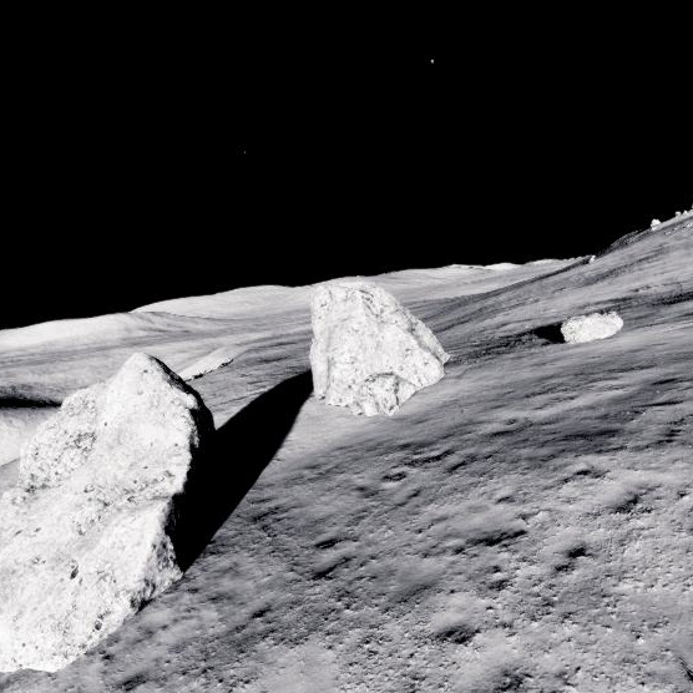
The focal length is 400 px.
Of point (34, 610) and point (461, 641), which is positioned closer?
point (461, 641)

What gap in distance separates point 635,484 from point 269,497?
1003 centimetres

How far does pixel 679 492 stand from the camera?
21.9 ft

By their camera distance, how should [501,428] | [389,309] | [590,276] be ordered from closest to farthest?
[501,428]
[389,309]
[590,276]

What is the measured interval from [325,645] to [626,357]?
14.3m

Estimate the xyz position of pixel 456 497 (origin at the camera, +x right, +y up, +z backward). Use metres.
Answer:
(2.53, -3.44, -9.05)

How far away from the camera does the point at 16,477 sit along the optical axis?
31.5 m

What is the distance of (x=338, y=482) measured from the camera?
12324 millimetres

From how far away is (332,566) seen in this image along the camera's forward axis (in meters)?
8.55

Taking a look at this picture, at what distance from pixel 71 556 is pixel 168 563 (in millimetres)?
2194

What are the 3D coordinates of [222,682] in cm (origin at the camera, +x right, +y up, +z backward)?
(-197, -539, -668)

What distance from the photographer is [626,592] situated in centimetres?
552

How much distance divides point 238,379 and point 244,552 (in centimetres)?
3259

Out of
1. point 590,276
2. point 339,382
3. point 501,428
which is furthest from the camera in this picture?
point 590,276

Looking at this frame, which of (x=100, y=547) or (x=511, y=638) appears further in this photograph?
(x=100, y=547)

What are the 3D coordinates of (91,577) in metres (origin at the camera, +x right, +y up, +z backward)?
(-5.52, -5.03, -9.13)

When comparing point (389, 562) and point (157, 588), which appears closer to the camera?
point (389, 562)

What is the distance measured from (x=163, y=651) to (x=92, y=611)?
2.09m

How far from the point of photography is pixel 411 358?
18.2 metres

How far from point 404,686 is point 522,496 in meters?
4.13

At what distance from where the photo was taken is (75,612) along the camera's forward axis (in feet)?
29.0

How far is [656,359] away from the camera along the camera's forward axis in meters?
13.5

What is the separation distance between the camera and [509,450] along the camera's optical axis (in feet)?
33.1
